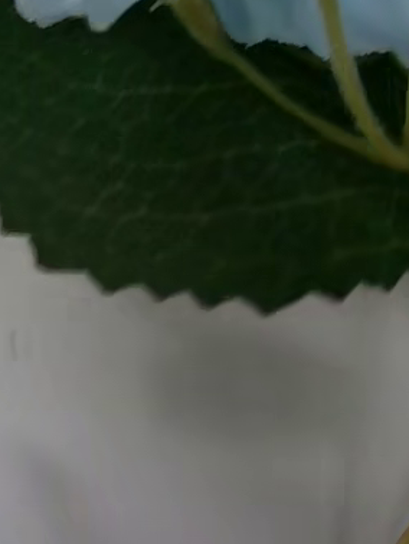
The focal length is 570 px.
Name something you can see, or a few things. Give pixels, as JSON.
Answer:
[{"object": "broad serrated leaf", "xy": [225, 187]}]

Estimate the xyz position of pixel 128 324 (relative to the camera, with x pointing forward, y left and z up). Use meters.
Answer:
(0.133, 0.017, -0.012)

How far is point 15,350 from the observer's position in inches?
5.56

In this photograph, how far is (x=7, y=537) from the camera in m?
0.163

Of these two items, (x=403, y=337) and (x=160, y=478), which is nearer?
(x=403, y=337)

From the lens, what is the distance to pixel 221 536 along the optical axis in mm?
149

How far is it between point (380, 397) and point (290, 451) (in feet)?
0.084

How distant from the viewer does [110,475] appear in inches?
5.86

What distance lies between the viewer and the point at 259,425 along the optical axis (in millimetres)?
136

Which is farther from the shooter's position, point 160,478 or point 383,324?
point 160,478

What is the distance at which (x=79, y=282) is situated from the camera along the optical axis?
132 mm

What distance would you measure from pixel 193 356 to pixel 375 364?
4.1 cm

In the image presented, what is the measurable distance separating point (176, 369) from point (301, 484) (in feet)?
0.138

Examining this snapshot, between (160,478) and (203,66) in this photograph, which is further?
(160,478)

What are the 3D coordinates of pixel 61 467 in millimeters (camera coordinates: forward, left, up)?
(151, 36, -50)

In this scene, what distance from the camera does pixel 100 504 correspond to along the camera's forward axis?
15.3 centimetres

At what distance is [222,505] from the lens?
0.146 metres

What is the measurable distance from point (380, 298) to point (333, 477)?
0.155 feet
